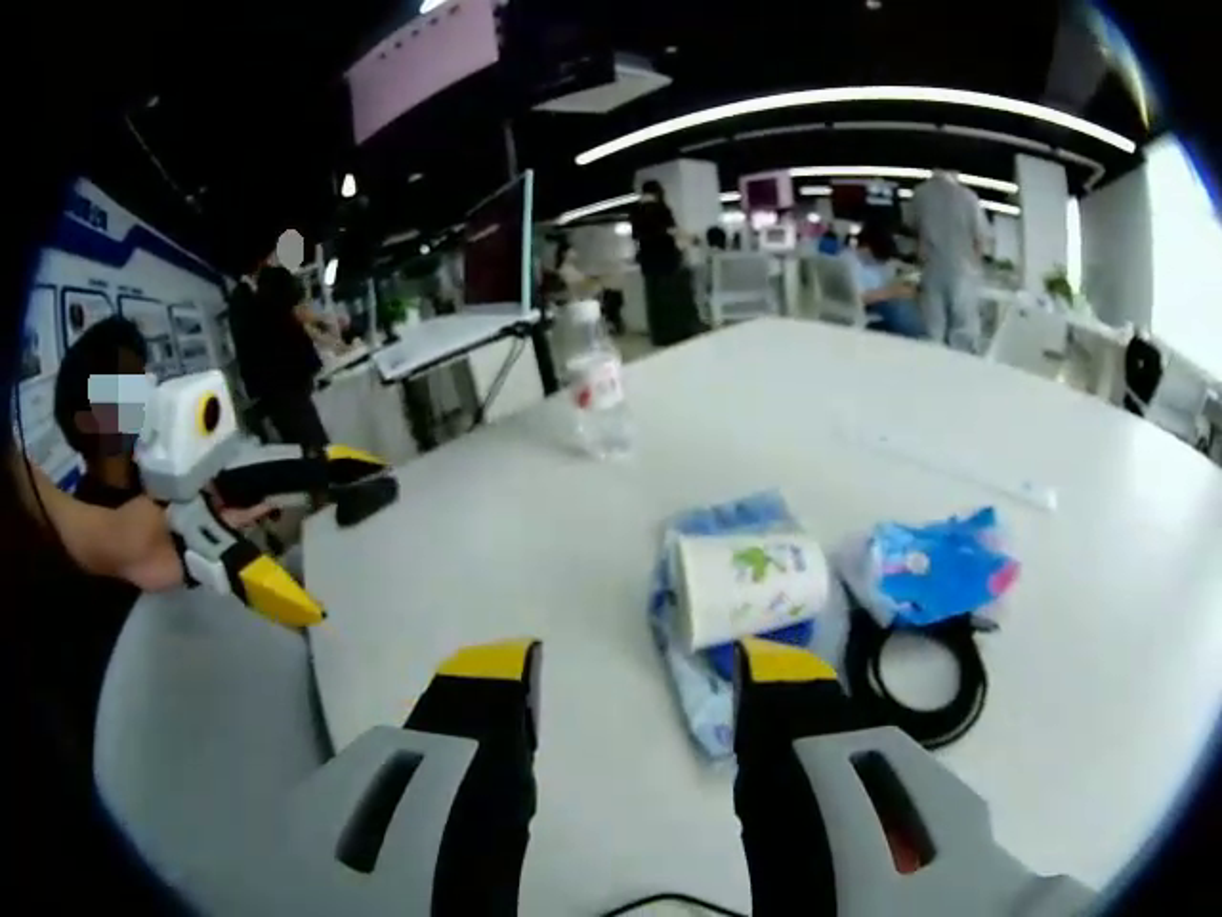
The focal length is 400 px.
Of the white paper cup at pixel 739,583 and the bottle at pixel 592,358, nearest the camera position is the white paper cup.
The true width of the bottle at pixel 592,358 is 6 cm.
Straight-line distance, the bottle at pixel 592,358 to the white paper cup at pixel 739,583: 29 cm.
